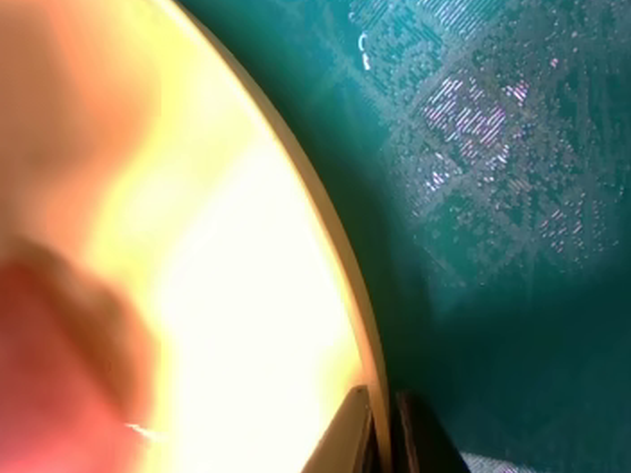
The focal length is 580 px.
Tell me the distance from the camera to the yellow-green plate near (248,228). Answer in inches.
It's roughly 3.9 in from the lens.
What distance is the spot at (621,373) from the camera at, in inches?
It's 3.2 in away.
Which is closest to the camera between the spot at (572,391) and the spot at (144,350)?
The spot at (572,391) is nearer.
Work out whether the spot at (527,51) or the spot at (106,301) is the more distant one.
The spot at (106,301), by depth.
what depth is the spot at (576,210) at
Answer in inches.
Approximately 3.1 in.
